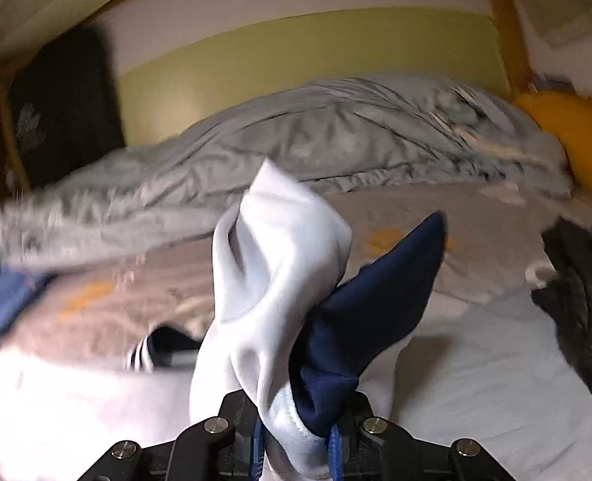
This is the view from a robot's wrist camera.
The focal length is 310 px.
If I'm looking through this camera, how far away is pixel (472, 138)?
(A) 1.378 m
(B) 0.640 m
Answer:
(B) 0.640 m
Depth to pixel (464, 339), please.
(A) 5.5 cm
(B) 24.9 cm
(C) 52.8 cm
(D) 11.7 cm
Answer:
(B) 24.9 cm
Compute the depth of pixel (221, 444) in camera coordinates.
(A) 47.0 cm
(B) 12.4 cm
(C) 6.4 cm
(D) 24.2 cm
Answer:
(C) 6.4 cm
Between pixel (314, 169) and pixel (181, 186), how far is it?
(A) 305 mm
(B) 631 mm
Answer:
(A) 305 mm
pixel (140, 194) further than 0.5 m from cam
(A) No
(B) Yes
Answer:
(B) Yes
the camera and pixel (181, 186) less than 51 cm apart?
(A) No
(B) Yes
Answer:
(A) No
